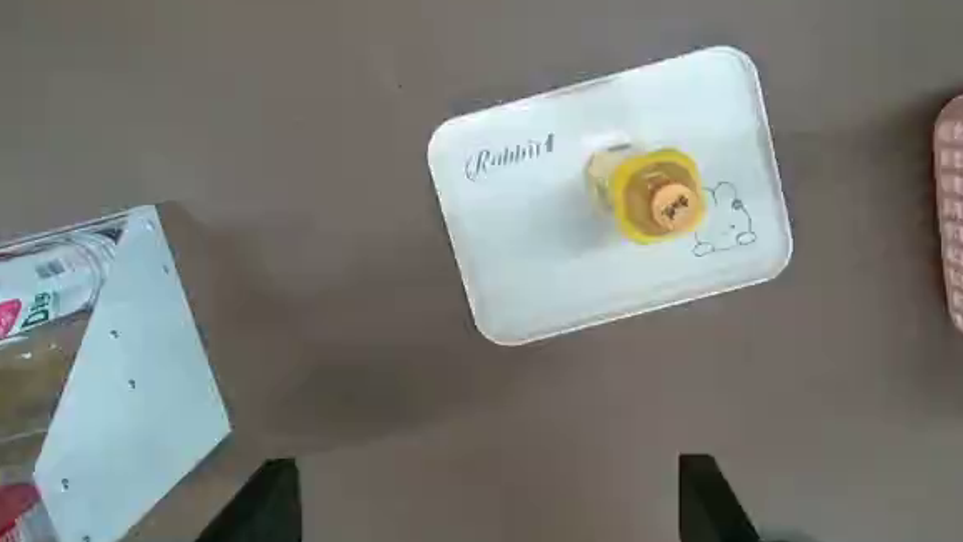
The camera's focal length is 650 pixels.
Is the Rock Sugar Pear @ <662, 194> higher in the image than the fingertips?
Yes

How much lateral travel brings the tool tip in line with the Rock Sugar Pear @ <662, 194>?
Right 86 mm

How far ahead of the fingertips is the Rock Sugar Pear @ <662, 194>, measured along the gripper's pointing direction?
237 mm

